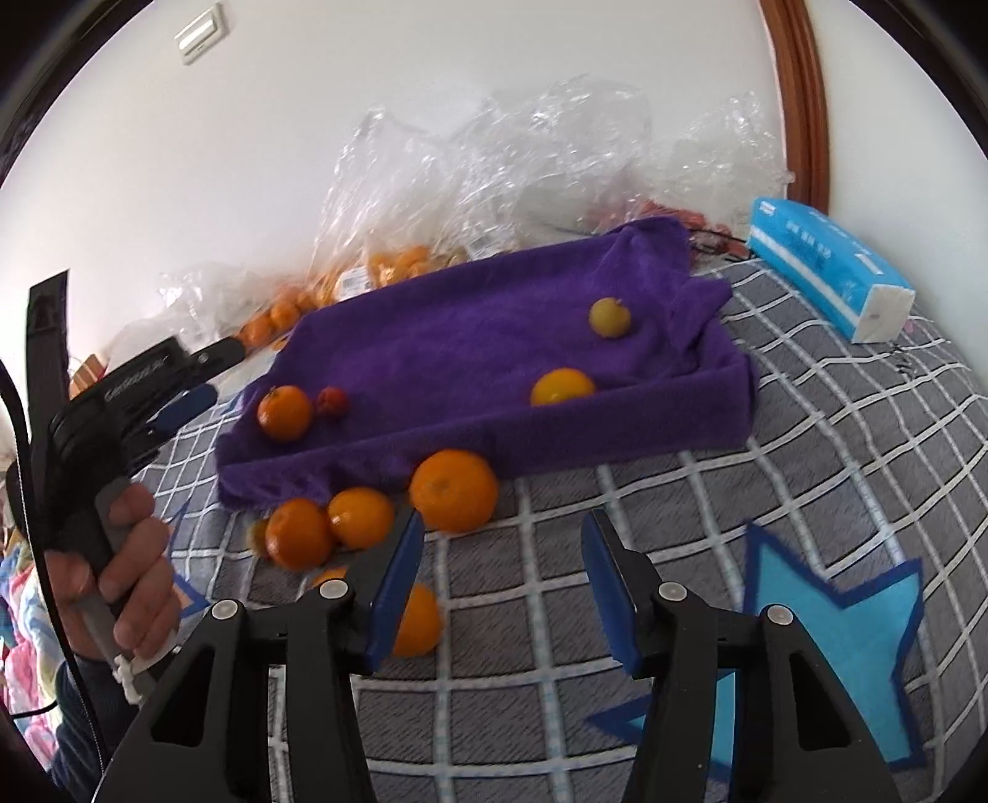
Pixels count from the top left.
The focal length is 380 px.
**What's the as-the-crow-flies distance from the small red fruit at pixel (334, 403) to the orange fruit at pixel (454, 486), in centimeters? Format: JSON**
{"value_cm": 13.4}

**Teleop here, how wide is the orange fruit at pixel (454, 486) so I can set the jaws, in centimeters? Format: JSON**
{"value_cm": 4.1}

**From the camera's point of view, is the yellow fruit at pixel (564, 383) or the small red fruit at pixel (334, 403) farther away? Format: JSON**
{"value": "small red fruit"}

